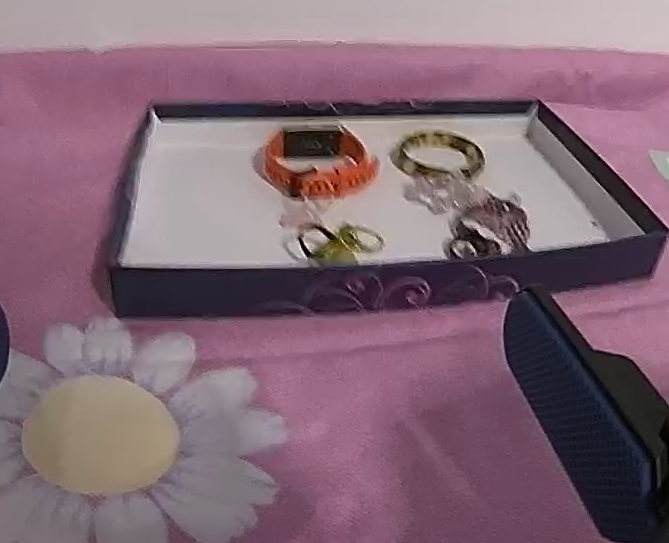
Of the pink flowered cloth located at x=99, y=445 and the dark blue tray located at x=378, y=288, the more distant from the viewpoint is the dark blue tray.
